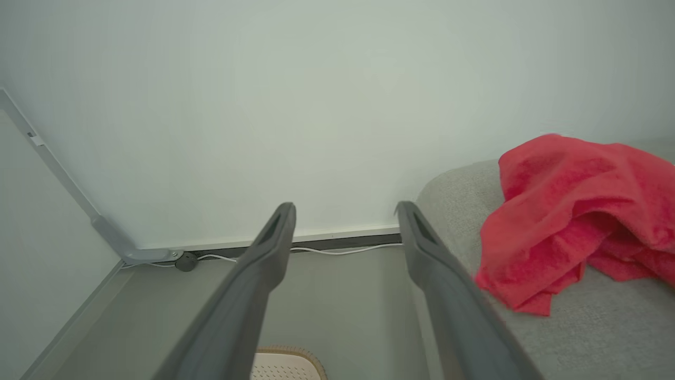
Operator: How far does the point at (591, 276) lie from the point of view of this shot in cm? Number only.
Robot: 20.7
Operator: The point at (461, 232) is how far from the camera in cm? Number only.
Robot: 30.5
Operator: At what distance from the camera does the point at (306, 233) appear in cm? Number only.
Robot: 70.7
